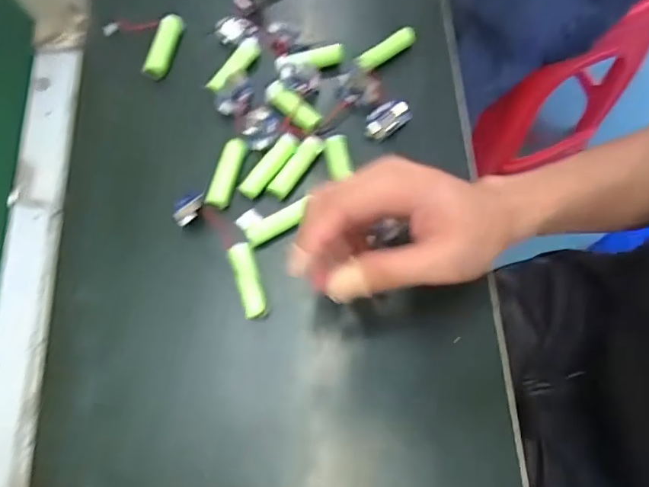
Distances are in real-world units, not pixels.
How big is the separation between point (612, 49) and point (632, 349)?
662 millimetres

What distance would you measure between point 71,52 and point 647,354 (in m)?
0.547

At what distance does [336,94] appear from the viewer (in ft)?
1.233

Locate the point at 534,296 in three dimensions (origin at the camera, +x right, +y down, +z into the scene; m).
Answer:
(0.201, 0.051, 0.448)

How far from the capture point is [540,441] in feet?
1.376

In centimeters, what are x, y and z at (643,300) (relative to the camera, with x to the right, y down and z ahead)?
(27.9, 5.0, 40.7)

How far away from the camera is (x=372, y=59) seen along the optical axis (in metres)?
0.374

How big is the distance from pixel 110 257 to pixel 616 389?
0.441 m

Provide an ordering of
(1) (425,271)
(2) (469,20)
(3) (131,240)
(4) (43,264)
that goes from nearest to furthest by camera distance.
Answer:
(1) (425,271) < (4) (43,264) < (3) (131,240) < (2) (469,20)

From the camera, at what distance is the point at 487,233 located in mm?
254

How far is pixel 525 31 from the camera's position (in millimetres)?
649

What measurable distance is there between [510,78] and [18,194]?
62.1 cm

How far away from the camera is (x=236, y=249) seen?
12.60 inches

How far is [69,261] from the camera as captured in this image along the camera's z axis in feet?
1.140

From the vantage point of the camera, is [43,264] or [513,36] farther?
[513,36]

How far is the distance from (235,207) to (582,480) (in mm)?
369

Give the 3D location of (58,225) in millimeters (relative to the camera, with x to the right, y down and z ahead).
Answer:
(-192, -12, 350)

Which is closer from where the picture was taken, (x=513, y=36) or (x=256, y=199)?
(x=256, y=199)

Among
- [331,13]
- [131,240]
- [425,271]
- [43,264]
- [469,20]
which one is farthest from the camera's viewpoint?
[469,20]

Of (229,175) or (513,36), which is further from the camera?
(513,36)

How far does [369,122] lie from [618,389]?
322 millimetres

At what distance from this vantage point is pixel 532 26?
25.55 inches

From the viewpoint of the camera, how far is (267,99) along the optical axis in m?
0.373
